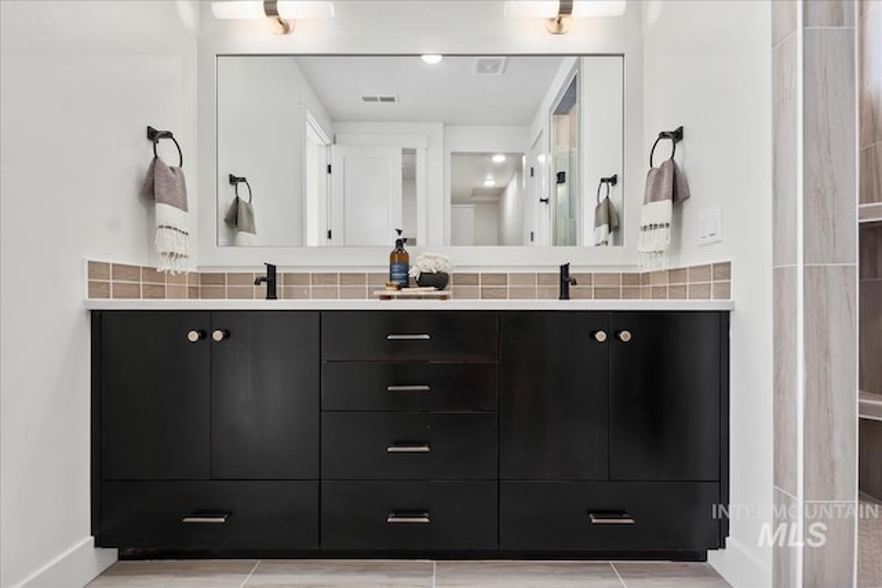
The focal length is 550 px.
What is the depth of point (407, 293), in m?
2.061
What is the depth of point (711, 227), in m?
1.746
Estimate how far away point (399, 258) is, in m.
2.158
